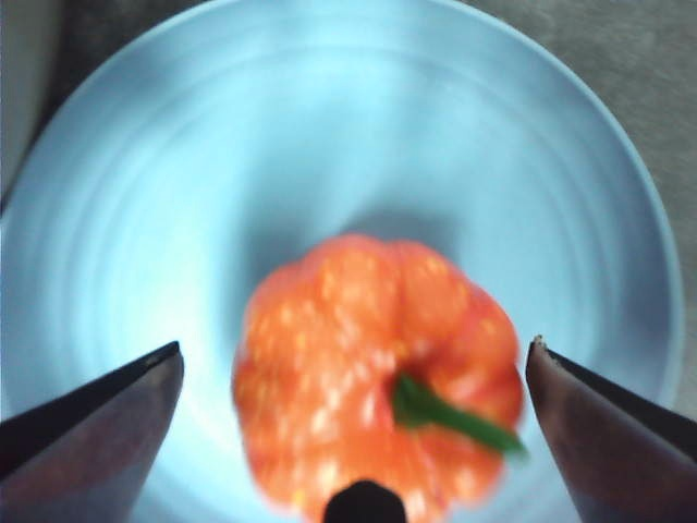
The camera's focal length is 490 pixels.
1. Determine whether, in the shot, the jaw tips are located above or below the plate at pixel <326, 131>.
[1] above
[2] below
2
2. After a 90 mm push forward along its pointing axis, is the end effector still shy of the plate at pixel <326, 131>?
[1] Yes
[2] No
2
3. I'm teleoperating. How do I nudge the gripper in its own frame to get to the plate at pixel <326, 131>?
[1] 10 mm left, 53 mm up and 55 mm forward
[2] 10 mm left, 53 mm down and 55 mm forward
1
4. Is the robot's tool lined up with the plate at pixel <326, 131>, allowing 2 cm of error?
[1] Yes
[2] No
2
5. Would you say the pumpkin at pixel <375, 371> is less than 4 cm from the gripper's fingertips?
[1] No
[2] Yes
2
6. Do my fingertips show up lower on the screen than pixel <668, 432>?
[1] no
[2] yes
1
